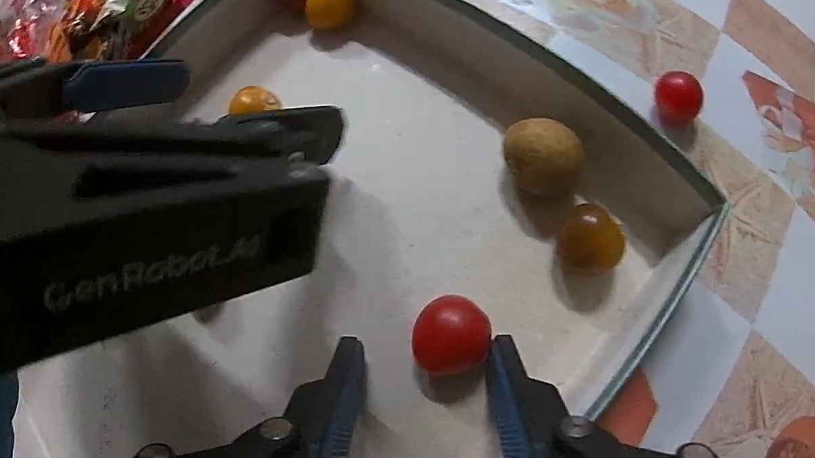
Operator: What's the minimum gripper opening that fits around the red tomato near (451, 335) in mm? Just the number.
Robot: 23
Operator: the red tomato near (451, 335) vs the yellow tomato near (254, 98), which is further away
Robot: yellow tomato
